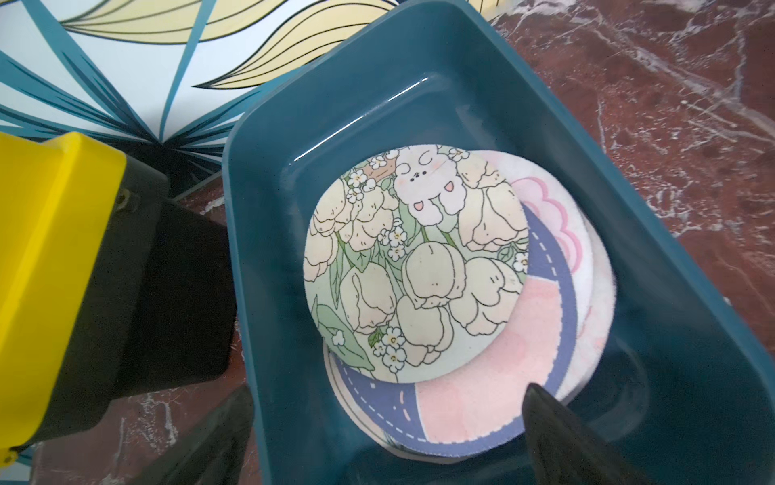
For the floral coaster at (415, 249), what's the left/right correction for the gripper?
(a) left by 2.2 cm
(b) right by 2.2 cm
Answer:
(b)
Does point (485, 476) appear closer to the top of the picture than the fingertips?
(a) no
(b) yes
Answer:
(a)
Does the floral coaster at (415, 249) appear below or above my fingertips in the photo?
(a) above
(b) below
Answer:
(a)
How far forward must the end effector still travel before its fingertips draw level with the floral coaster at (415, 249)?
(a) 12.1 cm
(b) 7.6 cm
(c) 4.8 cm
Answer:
(a)
